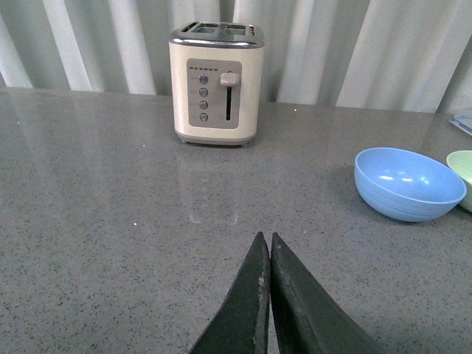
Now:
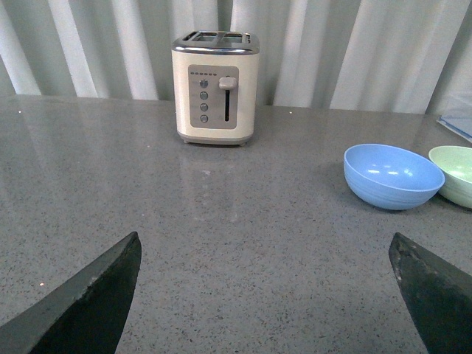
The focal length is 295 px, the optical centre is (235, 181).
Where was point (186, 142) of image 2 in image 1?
[184, 142]
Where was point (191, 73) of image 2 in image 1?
[190, 68]
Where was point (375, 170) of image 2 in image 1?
[388, 177]
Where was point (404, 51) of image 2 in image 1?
[417, 47]
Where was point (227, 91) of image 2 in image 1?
[229, 87]
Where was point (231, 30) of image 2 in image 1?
[234, 21]
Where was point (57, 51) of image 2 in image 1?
[48, 42]
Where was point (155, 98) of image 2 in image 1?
[152, 92]
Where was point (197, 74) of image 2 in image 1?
[196, 69]
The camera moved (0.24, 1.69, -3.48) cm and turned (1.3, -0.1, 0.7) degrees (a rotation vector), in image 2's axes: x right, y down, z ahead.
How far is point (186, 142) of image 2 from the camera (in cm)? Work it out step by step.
In image 1: (184, 142)
Lens distortion: small
Without the rotation = (184, 142) rotated by (-1.3, 0.1, -0.7) degrees = (184, 149)
Parallax in y = 149 - 142 = 7 px, too small to triangulate
Depth ~ 58.3 cm
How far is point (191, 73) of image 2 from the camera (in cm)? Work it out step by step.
In image 1: (190, 68)
Lens distortion: small
Without the rotation = (190, 68) rotated by (-1.3, 0.1, -0.7) degrees = (190, 76)
Parallax in y = 76 - 73 = 3 px, too small to triangulate
Depth ~ 48.2 cm
